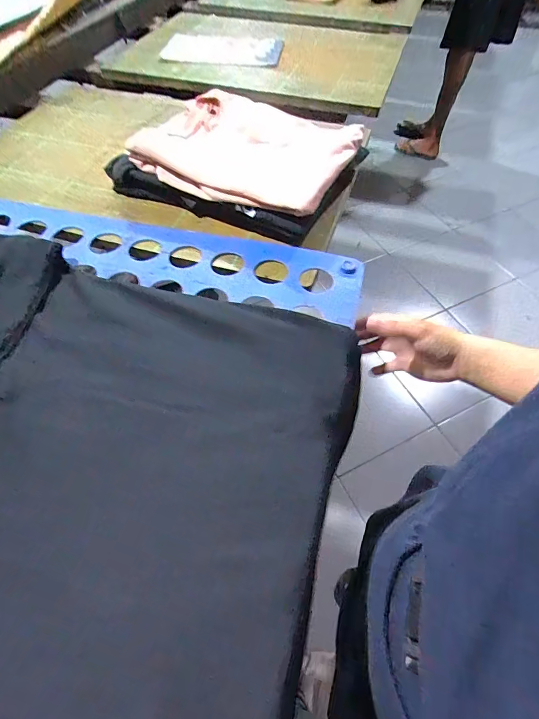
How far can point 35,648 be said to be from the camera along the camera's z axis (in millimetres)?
247

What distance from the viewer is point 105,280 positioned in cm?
43.6

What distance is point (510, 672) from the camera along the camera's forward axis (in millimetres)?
184

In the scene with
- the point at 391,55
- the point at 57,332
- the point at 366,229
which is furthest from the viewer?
the point at 366,229

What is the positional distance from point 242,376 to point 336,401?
0.301 ft

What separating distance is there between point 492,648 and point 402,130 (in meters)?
2.71

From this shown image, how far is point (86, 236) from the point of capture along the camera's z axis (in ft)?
1.62

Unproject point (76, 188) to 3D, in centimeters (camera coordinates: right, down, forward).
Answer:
(-28.0, -24.8, 56.1)

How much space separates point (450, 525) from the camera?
0.818 ft

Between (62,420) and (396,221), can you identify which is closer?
(62,420)

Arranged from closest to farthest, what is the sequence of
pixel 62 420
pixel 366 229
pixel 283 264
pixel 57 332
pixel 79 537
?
pixel 79 537, pixel 62 420, pixel 57 332, pixel 283 264, pixel 366 229

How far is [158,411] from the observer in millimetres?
346

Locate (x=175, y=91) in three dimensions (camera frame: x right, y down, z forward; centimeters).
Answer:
(-19.8, -56.0, 81.0)

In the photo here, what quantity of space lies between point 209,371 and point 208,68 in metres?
0.78

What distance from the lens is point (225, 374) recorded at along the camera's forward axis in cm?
37.0

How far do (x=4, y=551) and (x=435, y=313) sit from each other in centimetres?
165.3

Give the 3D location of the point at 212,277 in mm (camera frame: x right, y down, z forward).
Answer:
(-66, -95, 448)

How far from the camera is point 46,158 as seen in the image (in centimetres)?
59.9

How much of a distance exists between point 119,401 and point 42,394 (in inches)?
2.76

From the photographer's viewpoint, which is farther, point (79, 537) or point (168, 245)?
point (168, 245)

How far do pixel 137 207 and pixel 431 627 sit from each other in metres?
0.55

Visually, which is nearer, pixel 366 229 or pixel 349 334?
pixel 349 334

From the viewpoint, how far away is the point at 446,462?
64.3 centimetres
